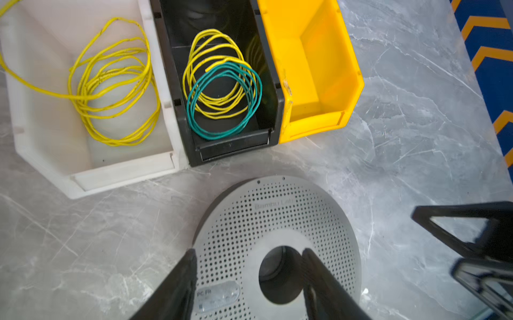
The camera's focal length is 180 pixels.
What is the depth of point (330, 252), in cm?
20.9
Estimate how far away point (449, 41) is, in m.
0.434
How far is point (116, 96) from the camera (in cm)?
23.4
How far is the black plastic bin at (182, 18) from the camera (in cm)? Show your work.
Actual size ~ 11.8 cm
Edges: (168, 84), (272, 58)
Size in pixels = sqrt((272 - 168)**2 + (84 - 58)**2) = 107 px
Depth = focal length * actual size / size in pixels = 180 * 11.8 / 107 = 19.9 cm
